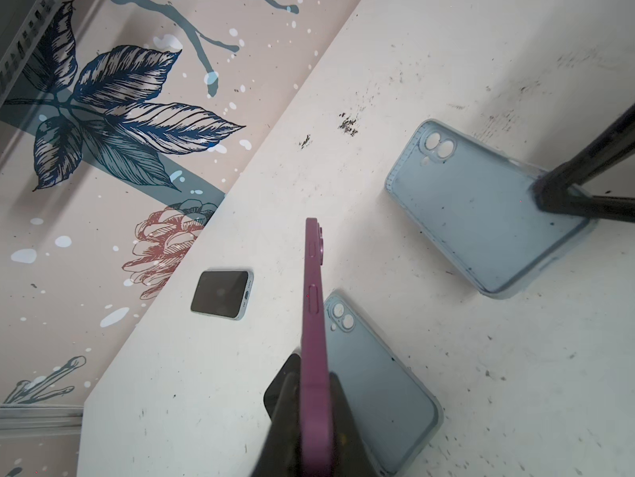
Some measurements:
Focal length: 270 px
The distance between the lens and the purple phone at (313, 305) is 10.7 centimeters.
From the lens, the spot at (262, 231) is about 46.6 centimeters away.
Measured point to point, the spot at (308, 377) and the purple phone at (313, 305) are 3.2 centimeters apart.
The spot at (308, 377) has a depth from the camera of 7.8 centimeters.
Along the camera's viewing axis, the spot at (102, 156) is 47.5 centimeters out.
